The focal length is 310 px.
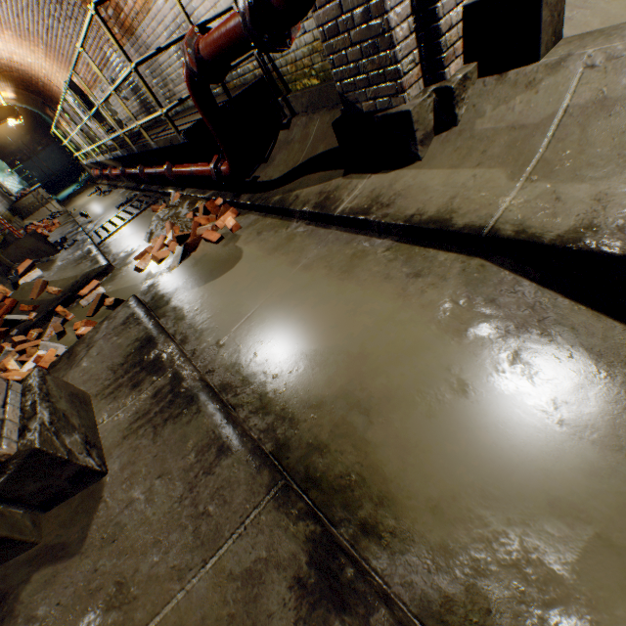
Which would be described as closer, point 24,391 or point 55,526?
point 55,526

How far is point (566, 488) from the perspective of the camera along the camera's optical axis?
3.85ft

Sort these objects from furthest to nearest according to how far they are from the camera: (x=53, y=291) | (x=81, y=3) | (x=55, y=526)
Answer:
(x=81, y=3), (x=53, y=291), (x=55, y=526)

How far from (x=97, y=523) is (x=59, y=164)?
30.6 metres

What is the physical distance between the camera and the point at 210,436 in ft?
5.40

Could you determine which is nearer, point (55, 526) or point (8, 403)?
point (55, 526)

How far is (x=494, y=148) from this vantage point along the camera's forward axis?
84.1 inches

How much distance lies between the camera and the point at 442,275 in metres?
1.88

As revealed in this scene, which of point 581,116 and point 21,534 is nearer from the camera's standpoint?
point 21,534

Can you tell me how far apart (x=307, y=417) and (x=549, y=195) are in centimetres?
180

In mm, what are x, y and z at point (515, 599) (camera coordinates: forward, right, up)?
(1053, 683, -962)

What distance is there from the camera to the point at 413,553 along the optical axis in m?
1.19

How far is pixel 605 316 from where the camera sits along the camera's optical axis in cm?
148

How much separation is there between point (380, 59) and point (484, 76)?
803mm

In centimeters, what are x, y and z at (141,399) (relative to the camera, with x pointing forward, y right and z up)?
(208, -114, -58)

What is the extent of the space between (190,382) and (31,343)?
10.8ft

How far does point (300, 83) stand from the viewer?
384cm

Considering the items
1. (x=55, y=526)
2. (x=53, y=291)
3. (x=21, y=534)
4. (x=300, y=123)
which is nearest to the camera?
(x=21, y=534)

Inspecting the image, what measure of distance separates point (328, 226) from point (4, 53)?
14.8 m

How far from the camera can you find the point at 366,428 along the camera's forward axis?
1479mm

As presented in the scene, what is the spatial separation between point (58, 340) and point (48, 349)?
267 mm

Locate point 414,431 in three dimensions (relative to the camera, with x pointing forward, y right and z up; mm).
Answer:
(1418, 459, -538)

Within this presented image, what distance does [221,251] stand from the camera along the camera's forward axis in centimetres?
347
